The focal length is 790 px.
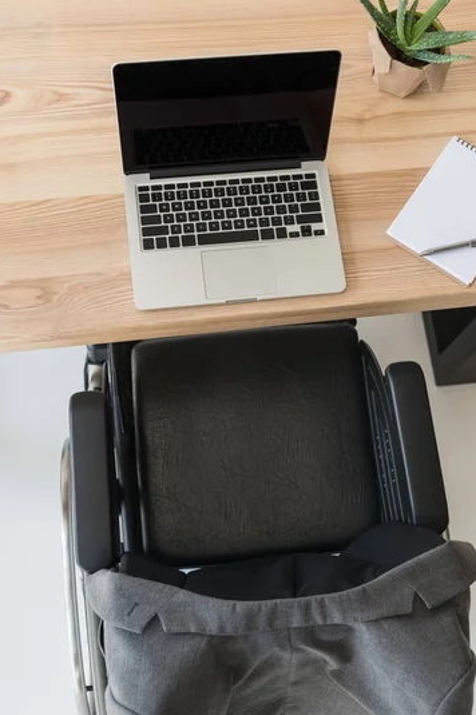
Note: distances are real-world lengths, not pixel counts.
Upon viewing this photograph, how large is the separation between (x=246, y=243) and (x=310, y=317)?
0.14 metres

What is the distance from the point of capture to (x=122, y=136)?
104 centimetres

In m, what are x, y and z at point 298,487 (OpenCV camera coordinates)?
(0.10, 0.21, 1.27)

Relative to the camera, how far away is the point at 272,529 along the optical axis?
1.25 meters

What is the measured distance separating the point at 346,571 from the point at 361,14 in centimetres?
83

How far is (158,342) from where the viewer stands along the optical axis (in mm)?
1283

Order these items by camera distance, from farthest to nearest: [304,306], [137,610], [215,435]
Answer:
[215,435], [304,306], [137,610]

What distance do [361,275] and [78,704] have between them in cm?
72

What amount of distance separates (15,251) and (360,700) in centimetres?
71

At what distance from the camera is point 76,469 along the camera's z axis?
1.05m

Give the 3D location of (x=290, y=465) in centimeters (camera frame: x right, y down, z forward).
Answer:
(8, 17, 128)

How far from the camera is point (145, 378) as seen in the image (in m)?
1.27

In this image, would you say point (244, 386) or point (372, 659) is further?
point (244, 386)

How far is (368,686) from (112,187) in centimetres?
72

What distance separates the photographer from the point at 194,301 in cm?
106

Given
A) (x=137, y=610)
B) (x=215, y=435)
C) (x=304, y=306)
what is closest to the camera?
(x=137, y=610)

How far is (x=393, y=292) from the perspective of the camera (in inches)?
42.7

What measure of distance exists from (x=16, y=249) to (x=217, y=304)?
0.28 metres

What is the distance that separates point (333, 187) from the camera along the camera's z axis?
44.4 inches

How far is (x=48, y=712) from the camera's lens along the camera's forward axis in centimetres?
156

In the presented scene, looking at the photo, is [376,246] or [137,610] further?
[376,246]

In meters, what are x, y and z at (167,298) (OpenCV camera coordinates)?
(-0.09, -0.08, 1.06)

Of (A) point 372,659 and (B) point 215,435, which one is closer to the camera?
(A) point 372,659
